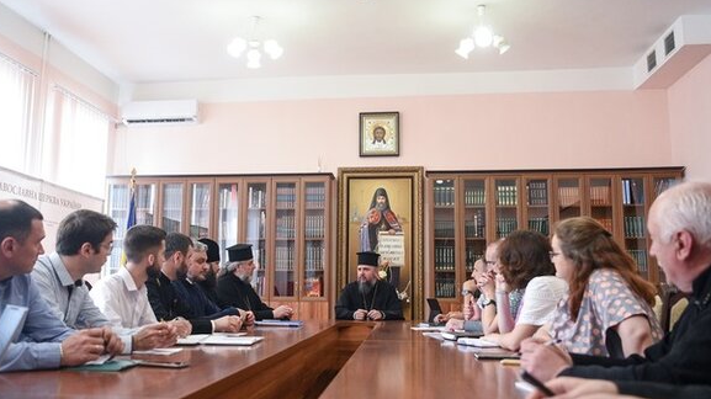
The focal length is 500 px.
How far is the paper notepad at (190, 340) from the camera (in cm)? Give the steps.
Endpoints: (175, 344), (209, 336)
True span ≈ 15.5 cm
Apparent span = √((209 - 175)² + (344 - 336)²) = 35 px
Distance = focal length × true span / apparent span = 500 × 15.5 / 35 = 221.4 cm
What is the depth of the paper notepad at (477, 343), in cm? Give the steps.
Endpoints: (456, 342), (496, 343)
True span ≈ 18.4 cm
Apparent span = √((496 - 456)² + (343 - 342)²) = 40 px
Distance = focal length × true span / apparent span = 500 × 18.4 / 40 = 230.0 cm
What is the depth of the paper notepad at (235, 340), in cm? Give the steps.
Endpoints: (202, 340), (262, 340)
True span ≈ 26.3 cm
Apparent span = 262 - 202 = 60 px
Distance = focal length × true span / apparent span = 500 × 26.3 / 60 = 219.2 cm
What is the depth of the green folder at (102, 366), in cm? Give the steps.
Endpoints: (70, 367), (133, 367)
True span ≈ 18.9 cm
Apparent span = 133 - 70 = 63 px
Distance = focal length × true span / apparent span = 500 × 18.9 / 63 = 150.0 cm
